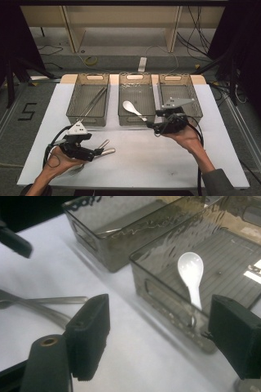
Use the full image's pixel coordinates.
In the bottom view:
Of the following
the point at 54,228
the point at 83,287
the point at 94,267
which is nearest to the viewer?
the point at 83,287

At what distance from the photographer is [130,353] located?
0.236 meters

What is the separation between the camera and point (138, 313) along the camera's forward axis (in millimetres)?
270

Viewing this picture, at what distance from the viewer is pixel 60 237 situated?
41.8 centimetres

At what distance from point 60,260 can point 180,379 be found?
0.310m

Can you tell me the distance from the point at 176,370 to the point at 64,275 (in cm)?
25.7

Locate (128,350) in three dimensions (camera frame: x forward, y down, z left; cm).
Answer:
(23.8, 7.6, 0.2)

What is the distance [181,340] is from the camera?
237mm

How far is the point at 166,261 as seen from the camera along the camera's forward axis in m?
0.306

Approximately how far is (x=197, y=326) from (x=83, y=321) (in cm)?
15.7

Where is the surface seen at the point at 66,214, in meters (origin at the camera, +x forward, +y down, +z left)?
(0.347, -0.152, 0.121)

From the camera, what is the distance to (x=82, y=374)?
0.072 metres

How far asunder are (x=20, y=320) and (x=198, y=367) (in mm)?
273

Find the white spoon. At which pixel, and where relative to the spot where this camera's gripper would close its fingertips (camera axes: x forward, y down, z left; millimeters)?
[191,273], offset (172, -41, -82)

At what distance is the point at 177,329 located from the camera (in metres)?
0.246

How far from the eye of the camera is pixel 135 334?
0.251m

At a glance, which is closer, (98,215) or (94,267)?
(94,267)

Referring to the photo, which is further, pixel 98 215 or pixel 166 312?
pixel 98 215
